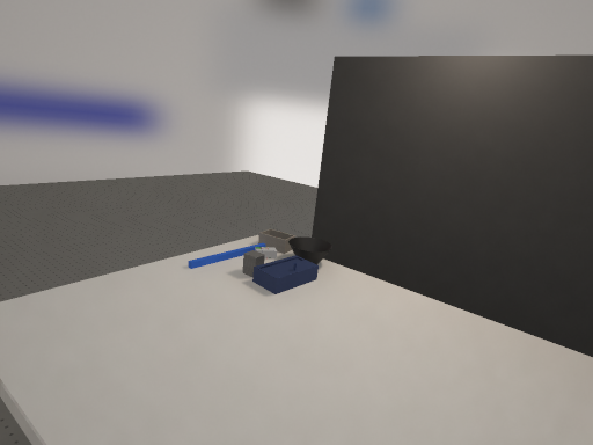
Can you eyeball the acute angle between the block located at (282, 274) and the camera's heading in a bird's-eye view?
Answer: 42°.
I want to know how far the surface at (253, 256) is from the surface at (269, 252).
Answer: 12.7 cm.
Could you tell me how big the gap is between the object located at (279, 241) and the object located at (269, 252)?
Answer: 2.8 cm.
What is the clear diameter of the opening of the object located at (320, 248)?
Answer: 11.1 cm.
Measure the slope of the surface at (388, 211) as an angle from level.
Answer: 90°.
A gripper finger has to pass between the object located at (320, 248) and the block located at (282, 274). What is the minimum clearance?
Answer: 1.2 cm.
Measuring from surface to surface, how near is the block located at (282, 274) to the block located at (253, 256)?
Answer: 1.1 cm.
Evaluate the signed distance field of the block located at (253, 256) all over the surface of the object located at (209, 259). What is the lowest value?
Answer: 8.0 cm.
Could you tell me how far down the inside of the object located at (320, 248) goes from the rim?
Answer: 4.8 cm.
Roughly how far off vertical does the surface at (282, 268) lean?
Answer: 87°.
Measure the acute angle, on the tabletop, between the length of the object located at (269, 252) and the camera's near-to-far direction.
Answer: 74°.
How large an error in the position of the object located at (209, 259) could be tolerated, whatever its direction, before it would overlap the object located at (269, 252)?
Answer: 1.3 cm.
